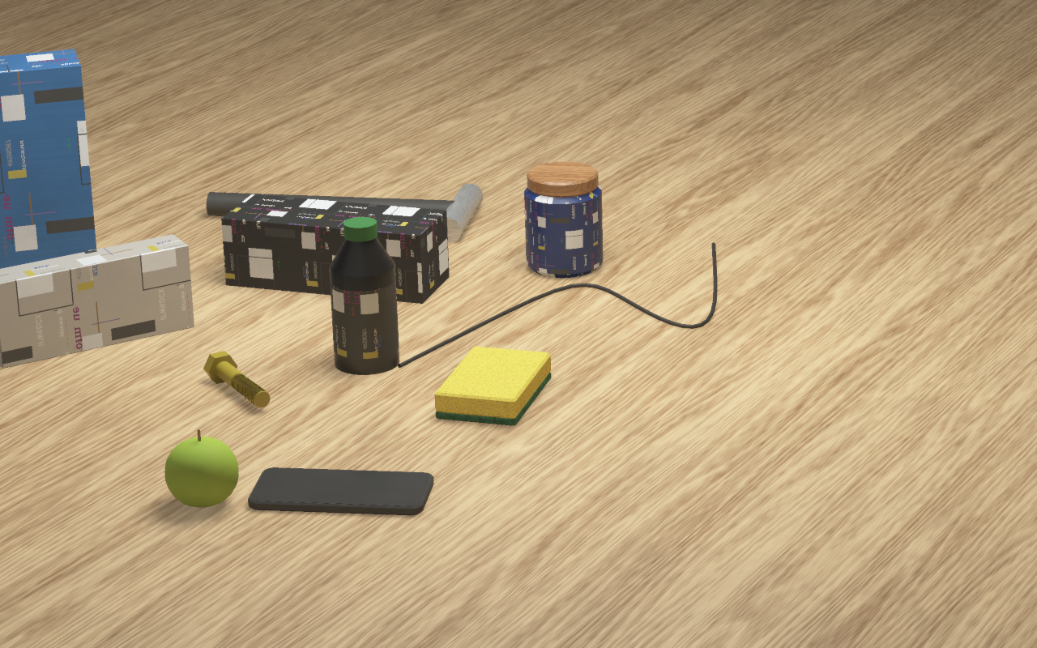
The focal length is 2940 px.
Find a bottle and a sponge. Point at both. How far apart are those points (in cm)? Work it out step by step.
Bottle: at (364, 302), depth ~ 262.4 cm
Sponge: at (493, 385), depth ~ 255.3 cm
Difference in the image plane ~ 13.7 cm
Depth difference = 262.4 - 255.3 = 7.1 cm
Straight-line distance = sqrt(difference in the image plane**2 + depth difference**2) = sqrt(13.7**2 + 7.1**2) = 15.4 cm
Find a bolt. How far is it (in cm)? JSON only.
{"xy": [235, 378], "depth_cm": 260.4}
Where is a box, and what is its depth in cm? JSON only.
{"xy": [313, 236], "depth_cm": 282.4}
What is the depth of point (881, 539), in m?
2.302
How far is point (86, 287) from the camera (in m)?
2.704
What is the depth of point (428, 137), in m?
3.301
